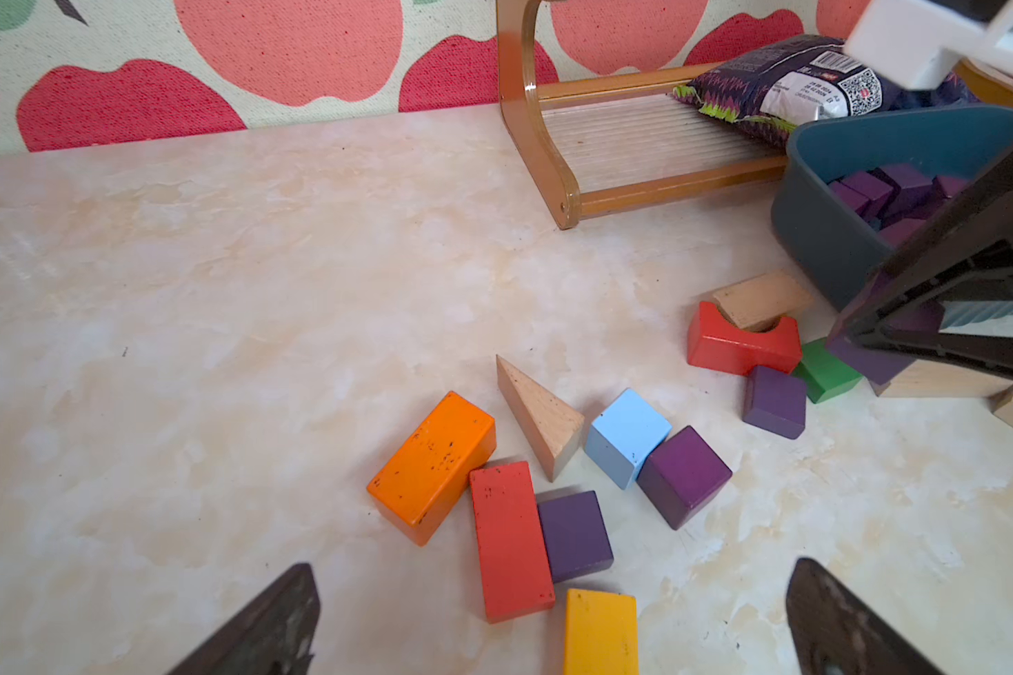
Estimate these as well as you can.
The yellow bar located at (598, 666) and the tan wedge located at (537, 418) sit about 9.8 cm from each other.
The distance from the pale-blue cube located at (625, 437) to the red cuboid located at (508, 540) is 7.0 cm.
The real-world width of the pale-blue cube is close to 3.9 cm.
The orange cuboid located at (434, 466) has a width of 3.6 cm.
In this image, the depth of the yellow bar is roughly 18.0 cm.
